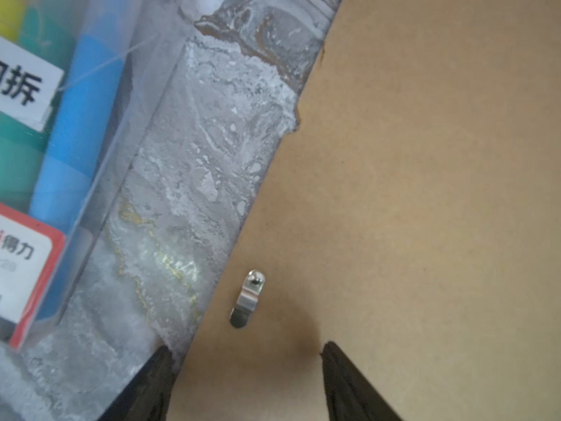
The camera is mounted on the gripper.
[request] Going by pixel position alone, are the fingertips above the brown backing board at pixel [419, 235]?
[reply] No.
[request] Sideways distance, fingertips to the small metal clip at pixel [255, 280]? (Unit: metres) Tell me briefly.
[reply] Looks like 0.004 metres to the right.
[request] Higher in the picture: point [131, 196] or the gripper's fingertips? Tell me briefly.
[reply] Point [131, 196] is higher in the picture.
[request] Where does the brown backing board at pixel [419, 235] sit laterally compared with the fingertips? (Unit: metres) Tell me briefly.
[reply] 0.080 metres to the right, more or less.
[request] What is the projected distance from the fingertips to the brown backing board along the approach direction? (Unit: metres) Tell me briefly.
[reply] The brown backing board is 0.032 metres ahead.
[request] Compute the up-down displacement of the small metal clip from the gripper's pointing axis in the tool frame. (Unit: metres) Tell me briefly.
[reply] Around 0.020 metres up, I think.
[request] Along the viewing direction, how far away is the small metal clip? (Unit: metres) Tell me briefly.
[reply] I'd say 0.102 metres.
